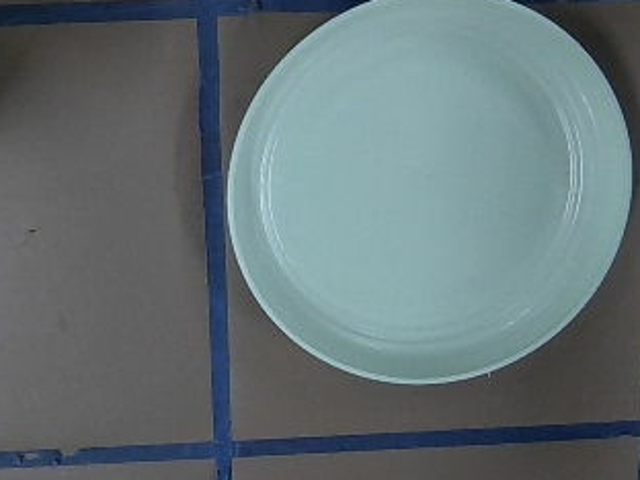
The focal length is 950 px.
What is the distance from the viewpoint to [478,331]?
1.668 feet

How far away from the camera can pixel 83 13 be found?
0.45 metres

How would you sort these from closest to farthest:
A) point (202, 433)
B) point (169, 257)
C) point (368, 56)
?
point (368, 56), point (169, 257), point (202, 433)

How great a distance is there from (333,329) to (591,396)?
153mm

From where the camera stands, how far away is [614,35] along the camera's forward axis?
1.577ft

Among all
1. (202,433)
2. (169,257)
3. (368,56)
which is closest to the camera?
(368,56)

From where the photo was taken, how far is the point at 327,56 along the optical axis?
45.3 cm

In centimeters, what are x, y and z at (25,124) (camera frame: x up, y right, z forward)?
(5.8, -14.7, 46.3)

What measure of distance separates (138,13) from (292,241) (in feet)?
0.45

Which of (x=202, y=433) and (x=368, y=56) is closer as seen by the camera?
(x=368, y=56)

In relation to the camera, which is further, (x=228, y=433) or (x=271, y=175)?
(x=228, y=433)

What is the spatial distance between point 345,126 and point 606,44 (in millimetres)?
137

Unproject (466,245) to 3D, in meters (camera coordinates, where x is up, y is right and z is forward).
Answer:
(-0.002, 0.075, 0.497)

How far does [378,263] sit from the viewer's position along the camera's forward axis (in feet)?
1.62

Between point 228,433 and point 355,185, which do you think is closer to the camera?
point 355,185

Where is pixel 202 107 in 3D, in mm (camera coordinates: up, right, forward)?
(66, -59, 470)

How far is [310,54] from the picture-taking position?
449mm

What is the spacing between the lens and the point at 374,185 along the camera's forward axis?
0.48 meters

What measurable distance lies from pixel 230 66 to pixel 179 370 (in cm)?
16.6

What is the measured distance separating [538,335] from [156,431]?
0.690 ft

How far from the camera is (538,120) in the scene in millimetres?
480

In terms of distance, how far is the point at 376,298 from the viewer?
1.641ft

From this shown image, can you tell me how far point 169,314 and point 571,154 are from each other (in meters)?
0.22
